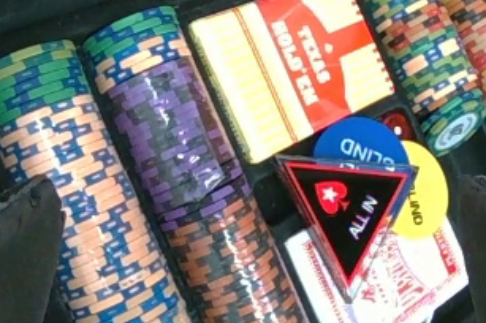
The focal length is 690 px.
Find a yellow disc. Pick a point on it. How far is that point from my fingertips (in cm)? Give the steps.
Where the fingertips would meet: at (258, 193), depth ≈ 14.9 cm
Yellow disc: at (421, 216), depth ≈ 32.6 cm
Forward = object depth - fingertip depth = 32.6 - 14.9 = 17.7 cm
Right of the fingertips ≈ 7.8 cm
Down from the fingertips ≈ 3.4 cm
Straight-line distance = √(forward² + right² + down²) = √(17.7² + 7.8² + 3.4²) = 19.6 cm
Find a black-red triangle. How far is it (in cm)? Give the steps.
Pixel: (347, 224)
Edges: (332, 266), (346, 165)
Size in pixels = √((346 - 332)² + (266 - 165)²) = 102 px
Real size ≈ 4.4 cm
Distance = focal length × real size / size in pixels = 690 × 4.4 / 102 = 29.8 cm
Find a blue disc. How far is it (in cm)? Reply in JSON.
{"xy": [356, 140], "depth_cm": 31.6}
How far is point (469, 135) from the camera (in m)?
0.369
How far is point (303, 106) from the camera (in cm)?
30.8
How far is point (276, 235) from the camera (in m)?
0.292
